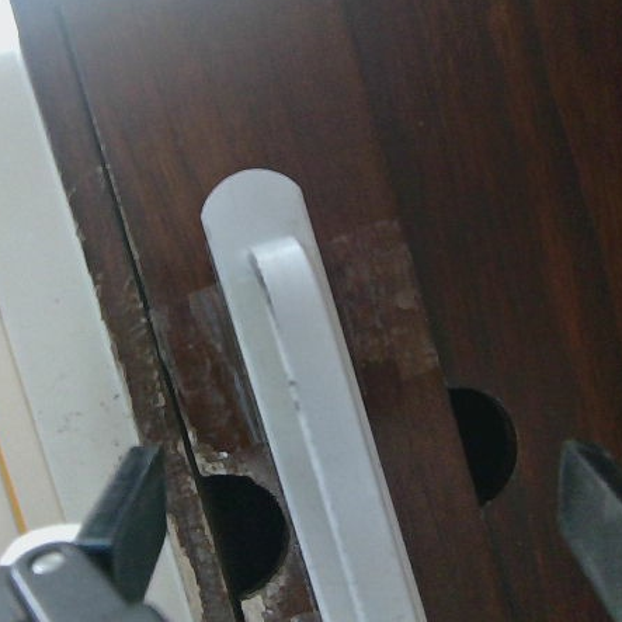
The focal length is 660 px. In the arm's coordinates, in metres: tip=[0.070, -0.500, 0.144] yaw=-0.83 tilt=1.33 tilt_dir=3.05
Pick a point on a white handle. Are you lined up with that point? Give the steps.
White handle: at (263, 246)
Going straight down, the gripper lands at: (360, 442)
Error right in the image ≈ -0.052 m
Error up in the image ≈ 0.018 m
Image right, in the arm's axes = (cos(yaw), sin(yaw)) = (cos(-0.83), sin(-0.83)) = (0.675, -0.738)
Image up, in the arm's axes = (-sin(yaw), cos(yaw)) = (0.738, 0.675)
Move = error right × image right + error up × image up = -0.052 × (0.675, -0.738) + 0.018 × (0.738, 0.675) = (-0.022, 0.051) m
New position = tip + move = (0.070, -0.500) + (-0.022, 0.051) = (0.048, -0.449) m
Distance to move = √((-0.022)² + 0.051²) = 0.056 m
Lined up (within 0.02 m)? 0.056 ≥ 0.02, so no
